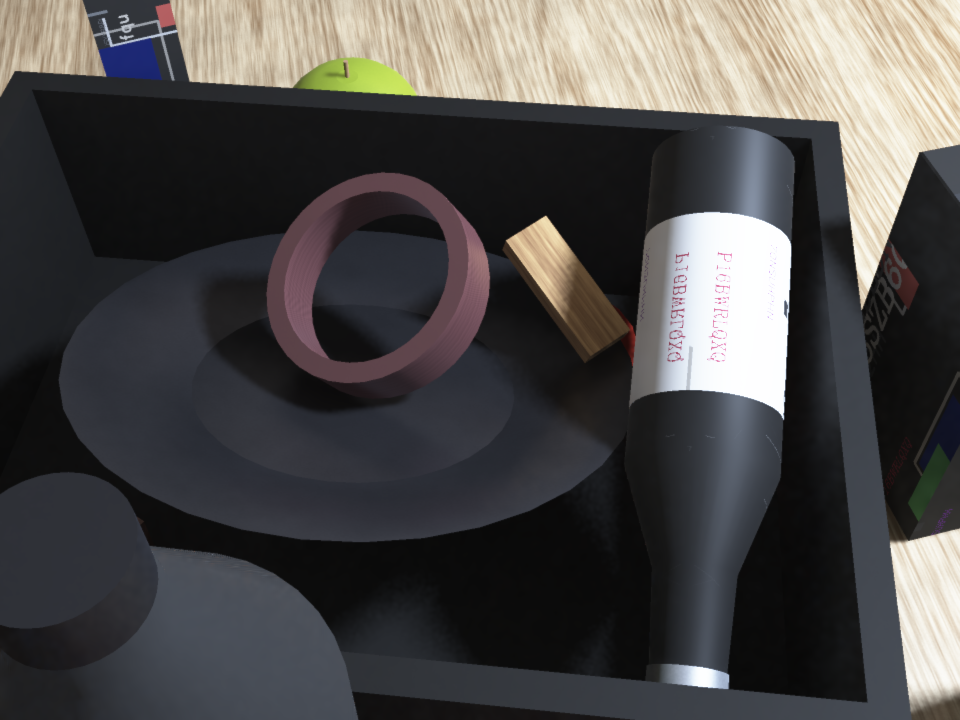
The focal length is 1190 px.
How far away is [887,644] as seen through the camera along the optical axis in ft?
1.29

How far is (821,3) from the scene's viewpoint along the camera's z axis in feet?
2.69

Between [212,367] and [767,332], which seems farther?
[212,367]

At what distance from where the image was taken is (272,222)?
63.3 centimetres

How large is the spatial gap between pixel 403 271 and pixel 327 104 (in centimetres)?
8.8

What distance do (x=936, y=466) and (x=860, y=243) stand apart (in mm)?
197

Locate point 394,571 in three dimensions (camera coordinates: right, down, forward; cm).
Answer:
(-3.9, 9.7, 54.3)

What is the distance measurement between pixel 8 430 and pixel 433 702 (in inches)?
11.90

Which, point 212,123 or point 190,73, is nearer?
point 212,123

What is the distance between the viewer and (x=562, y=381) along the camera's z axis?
1.698 ft

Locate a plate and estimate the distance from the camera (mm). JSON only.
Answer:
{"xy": [318, 449], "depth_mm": 473}

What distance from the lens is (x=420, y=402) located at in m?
0.51

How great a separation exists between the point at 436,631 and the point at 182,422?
0.15 metres

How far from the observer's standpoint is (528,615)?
0.53 m

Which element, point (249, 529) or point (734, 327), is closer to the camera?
point (249, 529)

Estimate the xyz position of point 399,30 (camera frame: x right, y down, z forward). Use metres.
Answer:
(-0.054, -0.223, 0.805)

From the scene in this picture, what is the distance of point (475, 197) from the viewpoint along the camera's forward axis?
0.60 meters

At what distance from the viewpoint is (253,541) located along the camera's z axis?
55.4cm
